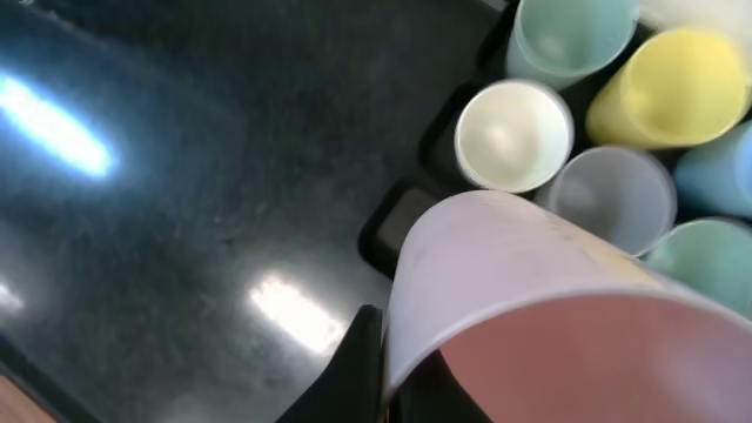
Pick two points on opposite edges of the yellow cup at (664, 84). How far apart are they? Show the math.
Real size ≈ 7.6 cm
Edges: (660, 34), (671, 146)
Size in pixels = √((671 − 660)² + (146 − 34)²) = 113 px
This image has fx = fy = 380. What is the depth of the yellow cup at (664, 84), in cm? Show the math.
Depth = focal length × real size / size in pixels = 380 × 7.6 / 113 = 25.6 cm
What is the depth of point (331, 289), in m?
0.35
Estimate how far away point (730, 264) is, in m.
0.25
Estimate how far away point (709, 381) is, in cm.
9.6
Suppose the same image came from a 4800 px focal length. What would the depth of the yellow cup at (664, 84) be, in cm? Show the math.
Depth = focal length × real size / size in pixels = 4800 × 7.6 / 113 = 322.8 cm
